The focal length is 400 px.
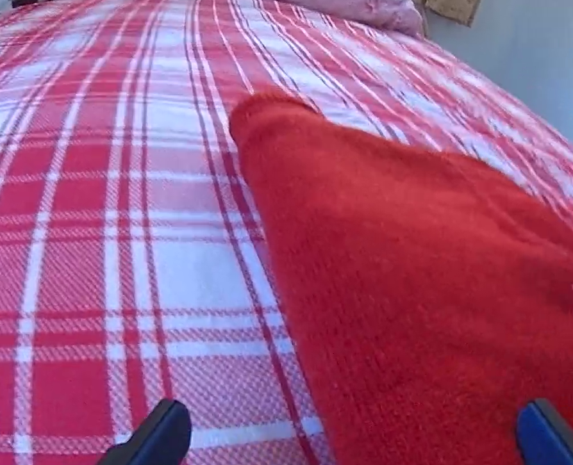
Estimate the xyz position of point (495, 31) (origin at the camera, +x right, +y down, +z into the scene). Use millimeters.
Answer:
(1013, -1102, 1639)

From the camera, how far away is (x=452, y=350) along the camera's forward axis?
112mm

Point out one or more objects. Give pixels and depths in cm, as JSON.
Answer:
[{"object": "red-and-white plaid bedspread", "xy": [43, 238], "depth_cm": 17.8}]

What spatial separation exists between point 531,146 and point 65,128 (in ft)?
1.949

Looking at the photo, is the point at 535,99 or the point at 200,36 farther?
the point at 535,99

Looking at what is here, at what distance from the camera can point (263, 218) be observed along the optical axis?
183mm

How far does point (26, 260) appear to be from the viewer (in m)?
0.166

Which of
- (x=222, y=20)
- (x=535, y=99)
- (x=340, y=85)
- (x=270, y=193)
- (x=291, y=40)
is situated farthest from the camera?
(x=535, y=99)

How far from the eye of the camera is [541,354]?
11.8 cm

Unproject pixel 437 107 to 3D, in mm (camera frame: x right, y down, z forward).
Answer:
(201, -179, 496)

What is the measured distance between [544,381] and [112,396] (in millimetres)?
159

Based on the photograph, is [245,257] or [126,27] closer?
[245,257]

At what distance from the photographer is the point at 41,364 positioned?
128mm

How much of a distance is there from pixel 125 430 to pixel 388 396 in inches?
3.65

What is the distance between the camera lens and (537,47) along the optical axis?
1.583 metres

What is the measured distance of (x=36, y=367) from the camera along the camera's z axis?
0.127 m

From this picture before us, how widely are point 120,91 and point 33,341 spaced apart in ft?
0.822

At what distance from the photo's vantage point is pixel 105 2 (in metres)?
0.748
